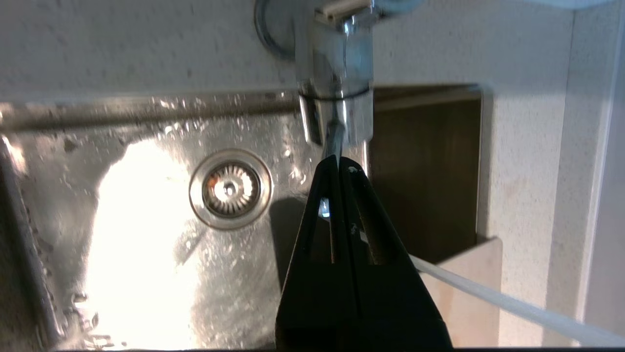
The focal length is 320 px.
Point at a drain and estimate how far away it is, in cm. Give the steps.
Location: (231, 181)
Endpoints: (201, 218), (259, 160)
Span in the image = sqrt((259 - 201)^2 + (218 - 160)^2) = 82 px
Real span ≈ 11.8 cm
Distance = focal length * real span / span in the image = 320 * 11.8 / 82 = 46.0 cm
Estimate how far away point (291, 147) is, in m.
0.490
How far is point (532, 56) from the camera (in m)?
0.398
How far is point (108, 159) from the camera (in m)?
0.406
